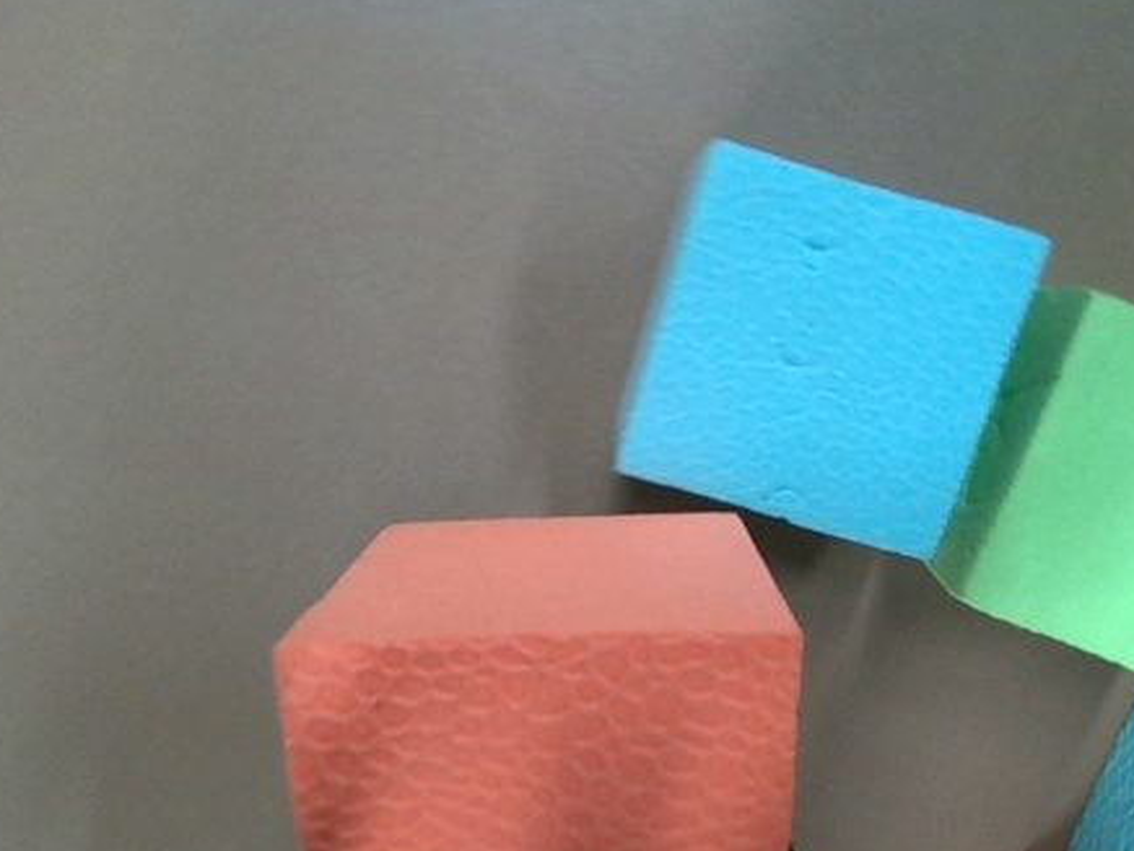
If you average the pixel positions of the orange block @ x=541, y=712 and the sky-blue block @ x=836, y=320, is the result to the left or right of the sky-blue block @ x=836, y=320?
left
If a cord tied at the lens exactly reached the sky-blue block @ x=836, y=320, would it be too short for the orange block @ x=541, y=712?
no
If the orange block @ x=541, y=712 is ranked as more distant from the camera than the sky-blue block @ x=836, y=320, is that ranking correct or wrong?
wrong
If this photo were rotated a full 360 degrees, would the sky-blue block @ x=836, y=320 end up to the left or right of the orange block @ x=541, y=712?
right
